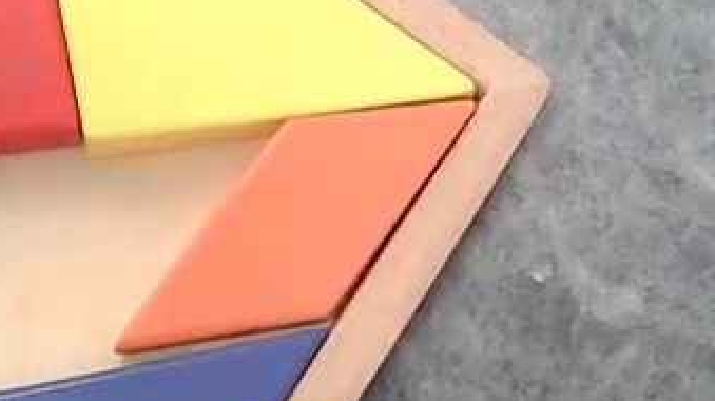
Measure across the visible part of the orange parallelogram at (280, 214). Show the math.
Real span: about 2.6 cm
Edges: (237, 183), (362, 274)
Span in pixels = sqrt((362 - 237)^2 + (274 - 183)^2) = 155 px
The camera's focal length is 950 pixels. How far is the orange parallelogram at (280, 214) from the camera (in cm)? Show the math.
Distance = focal length * real span / span in pixels = 950 * 2.6 / 155 = 15.9 cm
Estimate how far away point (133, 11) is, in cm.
15.9
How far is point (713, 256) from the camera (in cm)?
18.7
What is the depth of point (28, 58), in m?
0.154
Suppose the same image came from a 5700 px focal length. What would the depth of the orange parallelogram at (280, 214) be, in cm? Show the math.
Distance = focal length * real span / span in pixels = 5700 * 2.6 / 155 = 95.6 cm
